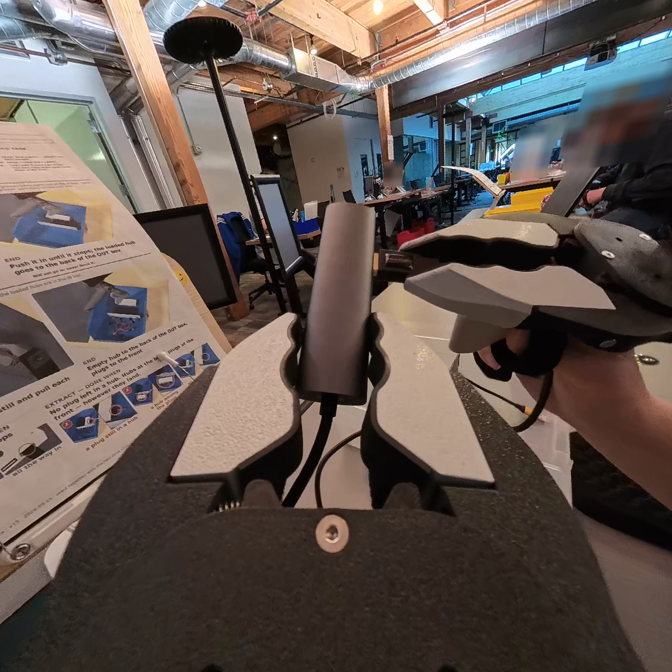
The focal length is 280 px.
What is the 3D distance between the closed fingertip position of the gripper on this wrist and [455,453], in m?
0.090

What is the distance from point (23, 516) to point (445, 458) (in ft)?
1.213

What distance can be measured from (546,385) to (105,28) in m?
3.643

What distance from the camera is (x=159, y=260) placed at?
374 mm

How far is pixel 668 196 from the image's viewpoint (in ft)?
4.269

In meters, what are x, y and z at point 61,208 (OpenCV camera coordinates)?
(-0.320, -0.148, 0.328)

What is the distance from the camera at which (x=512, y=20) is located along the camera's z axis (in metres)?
3.976

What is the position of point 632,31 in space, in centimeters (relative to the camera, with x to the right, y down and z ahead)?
(446.9, -458.5, 424.2)

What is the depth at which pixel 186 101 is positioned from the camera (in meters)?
4.316

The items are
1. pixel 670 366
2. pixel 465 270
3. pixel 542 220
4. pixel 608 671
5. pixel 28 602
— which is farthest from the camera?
pixel 670 366

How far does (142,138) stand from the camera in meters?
3.735

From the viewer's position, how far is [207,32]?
1.422 meters

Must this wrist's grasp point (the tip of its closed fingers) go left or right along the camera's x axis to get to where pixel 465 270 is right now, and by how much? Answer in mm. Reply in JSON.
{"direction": "right", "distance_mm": 61}

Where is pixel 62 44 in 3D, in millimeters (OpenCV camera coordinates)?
(-2532, -2697, 2607)

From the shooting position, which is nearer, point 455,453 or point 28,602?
point 455,453

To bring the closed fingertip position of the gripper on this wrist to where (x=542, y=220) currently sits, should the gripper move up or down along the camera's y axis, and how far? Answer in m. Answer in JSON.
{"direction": "up", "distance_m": 0.060}

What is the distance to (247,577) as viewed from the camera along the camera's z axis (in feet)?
0.144

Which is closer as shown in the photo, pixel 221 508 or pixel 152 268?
pixel 221 508

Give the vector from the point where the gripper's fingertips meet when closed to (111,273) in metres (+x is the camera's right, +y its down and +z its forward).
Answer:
(-0.265, -0.066, 0.191)

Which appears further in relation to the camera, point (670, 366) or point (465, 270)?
point (670, 366)

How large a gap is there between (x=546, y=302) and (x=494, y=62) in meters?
6.775

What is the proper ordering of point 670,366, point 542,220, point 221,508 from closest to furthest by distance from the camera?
point 221,508
point 542,220
point 670,366

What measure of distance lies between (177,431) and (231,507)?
0.023 m

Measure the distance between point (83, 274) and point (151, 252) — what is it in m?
0.081

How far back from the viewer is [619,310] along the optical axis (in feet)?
0.416

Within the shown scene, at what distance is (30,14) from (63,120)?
4.739ft

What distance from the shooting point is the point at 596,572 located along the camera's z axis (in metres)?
0.049
